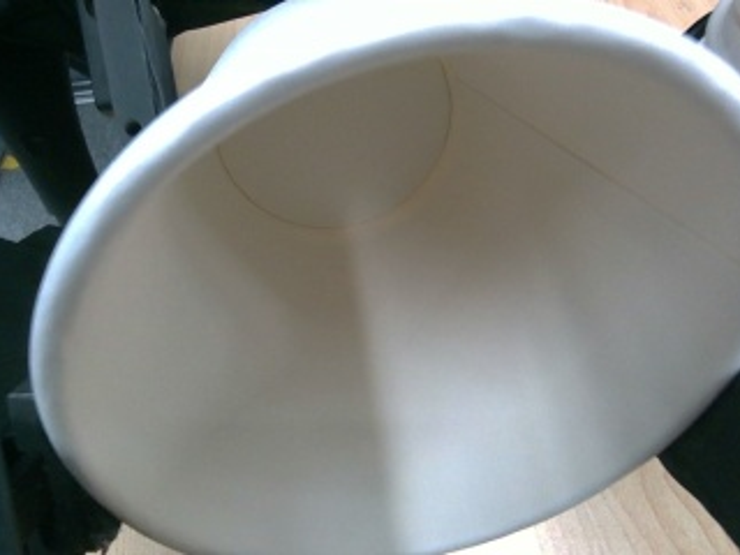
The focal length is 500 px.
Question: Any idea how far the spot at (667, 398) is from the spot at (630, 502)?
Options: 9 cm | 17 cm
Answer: 17 cm

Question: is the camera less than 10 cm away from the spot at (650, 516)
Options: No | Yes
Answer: No

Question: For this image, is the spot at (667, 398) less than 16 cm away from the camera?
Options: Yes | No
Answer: Yes

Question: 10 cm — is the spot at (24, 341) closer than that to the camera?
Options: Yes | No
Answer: No

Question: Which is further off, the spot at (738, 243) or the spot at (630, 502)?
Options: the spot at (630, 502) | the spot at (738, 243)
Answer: the spot at (630, 502)

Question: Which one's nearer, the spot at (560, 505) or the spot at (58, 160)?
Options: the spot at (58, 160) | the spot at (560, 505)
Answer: the spot at (560, 505)

